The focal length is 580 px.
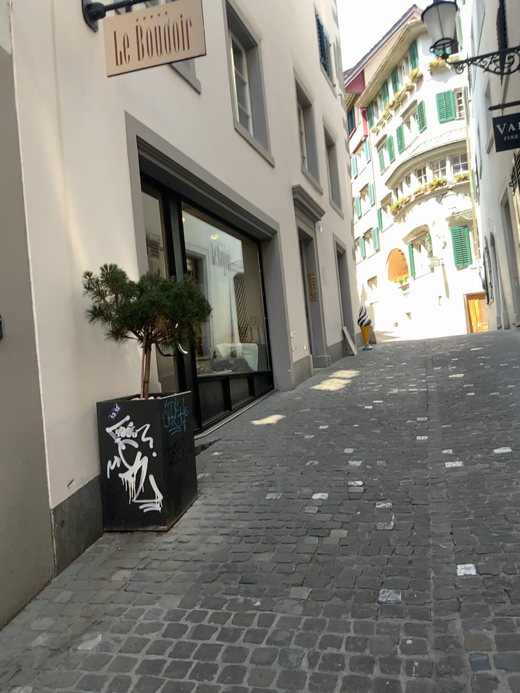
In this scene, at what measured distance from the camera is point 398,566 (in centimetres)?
261

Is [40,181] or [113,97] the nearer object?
[40,181]

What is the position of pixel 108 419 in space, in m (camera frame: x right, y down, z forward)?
(-0.90, 0.44, 3.43)

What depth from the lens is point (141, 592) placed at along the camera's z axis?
8.57 feet

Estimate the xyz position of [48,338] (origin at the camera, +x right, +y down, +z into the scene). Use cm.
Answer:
(-112, -3, 305)

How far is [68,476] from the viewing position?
3090mm

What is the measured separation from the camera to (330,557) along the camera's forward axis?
2752mm

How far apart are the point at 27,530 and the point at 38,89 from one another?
7.61 ft

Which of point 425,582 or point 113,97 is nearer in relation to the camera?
point 425,582

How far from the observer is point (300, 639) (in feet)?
6.98

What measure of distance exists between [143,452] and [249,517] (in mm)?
719

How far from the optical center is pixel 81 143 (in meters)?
3.65

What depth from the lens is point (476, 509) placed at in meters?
3.09

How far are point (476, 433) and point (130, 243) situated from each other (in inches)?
116

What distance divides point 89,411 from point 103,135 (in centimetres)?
188

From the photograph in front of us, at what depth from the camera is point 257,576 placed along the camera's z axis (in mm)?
2637

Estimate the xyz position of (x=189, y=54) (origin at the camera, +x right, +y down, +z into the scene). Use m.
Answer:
(-0.48, -1.93, 3.85)

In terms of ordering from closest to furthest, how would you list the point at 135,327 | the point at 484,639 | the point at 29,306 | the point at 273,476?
1. the point at 484,639
2. the point at 29,306
3. the point at 135,327
4. the point at 273,476

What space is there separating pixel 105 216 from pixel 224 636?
2727 millimetres

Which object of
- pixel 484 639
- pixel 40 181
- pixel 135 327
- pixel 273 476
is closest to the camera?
pixel 484 639

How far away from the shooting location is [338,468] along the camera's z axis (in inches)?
161

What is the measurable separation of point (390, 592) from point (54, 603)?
1485 mm

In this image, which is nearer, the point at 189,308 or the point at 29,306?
the point at 29,306
